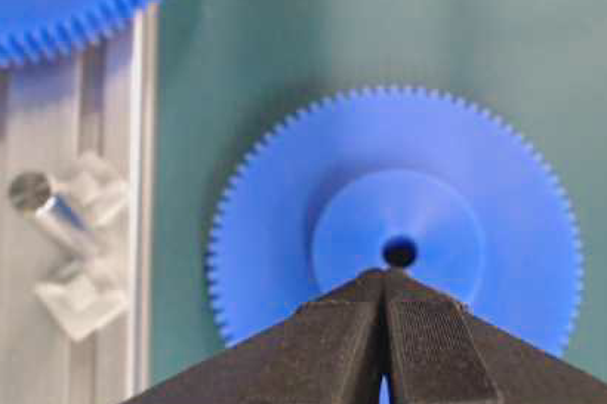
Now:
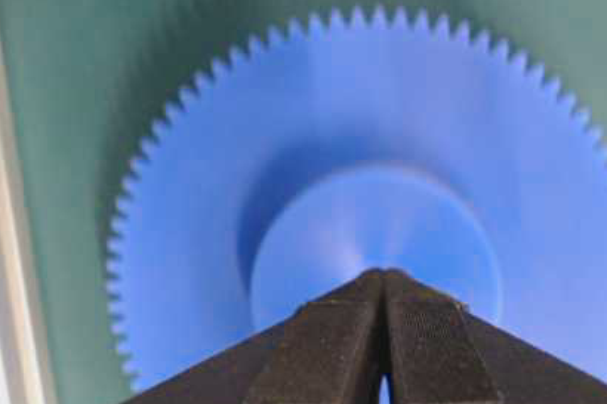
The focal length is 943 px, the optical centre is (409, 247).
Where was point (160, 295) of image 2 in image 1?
[244, 261]
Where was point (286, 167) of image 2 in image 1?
[339, 179]
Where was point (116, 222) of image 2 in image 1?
[219, 211]
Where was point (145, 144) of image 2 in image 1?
[245, 161]
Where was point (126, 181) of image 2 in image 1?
[229, 184]
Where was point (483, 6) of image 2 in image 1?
[470, 100]
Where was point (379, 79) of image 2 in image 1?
[404, 127]
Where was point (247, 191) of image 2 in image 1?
[312, 193]
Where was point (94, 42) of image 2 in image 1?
[212, 109]
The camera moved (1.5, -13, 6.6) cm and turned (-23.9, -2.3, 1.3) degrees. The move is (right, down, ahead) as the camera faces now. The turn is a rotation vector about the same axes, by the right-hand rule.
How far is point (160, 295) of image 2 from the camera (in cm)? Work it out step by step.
Match in image 1: (244, 261)
Lens distortion: small
Without the rotation = (244, 261) rotated by (23.9, 2.3, -1.3) degrees = (267, -149)
Disparity in y = -149 − 295 = -444 px
Pixels from centre = -149 − 247 = -396 px
Depth = (focal length × move down − pixels from centre × move ahead) ÷ disparity = (943 × (-13) − (-396) × 6.6) ÷ (-444) = (-12259 − (-2613.6)) ÷ (-444) = -9645.4 ÷ (-444) = 21.7 cm
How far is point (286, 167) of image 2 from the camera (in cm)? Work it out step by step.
Match in image 1: (339, 179)
Lens distortion: small
Without the rotation = (339, 179) rotated by (23.9, 2.3, -1.3) degrees = (364, -253)
Disparity in y = -253 − 167 = -420 px
Pixels from centre = -253 − 247 = -500 px
Depth = (focal length × move down − pixels from centre × move ahead) ÷ disparity = (943 × (-13) − (-500) × 6.6) ÷ (-420) = (-12259 − (-3300)) ÷ (-420) = -8959 ÷ (-420) = 21.3 cm
